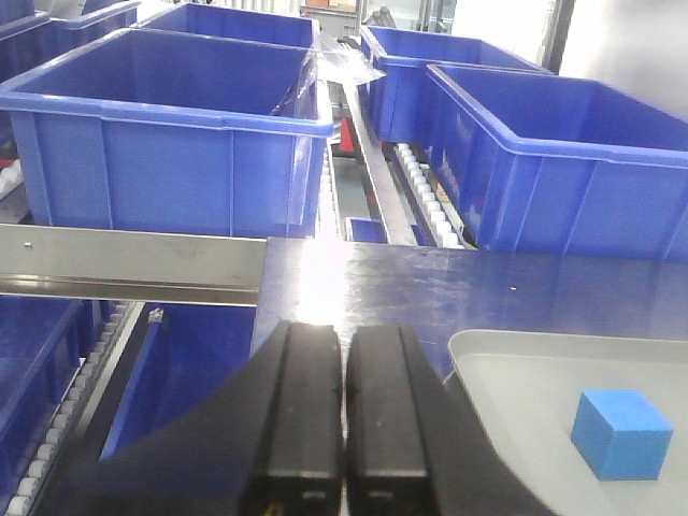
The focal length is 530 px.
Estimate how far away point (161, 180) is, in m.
0.596
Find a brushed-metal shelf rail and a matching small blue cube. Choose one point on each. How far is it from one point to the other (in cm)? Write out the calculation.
Brushed-metal shelf rail: pixel (129, 270), depth ≈ 65.2 cm
Matching small blue cube: pixel (620, 432), depth ≈ 29.4 cm
Offset in the image plane ≈ 41.3 cm
Depth offset = 65.2 - 29.4 = 35.8 cm
Distance = sqrt(offset in the image plane^2 + depth offset^2) = sqrt(41.3^2 + 35.8^2) = 54.7 cm
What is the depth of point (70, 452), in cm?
109.4
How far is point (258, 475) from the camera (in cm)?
6.7
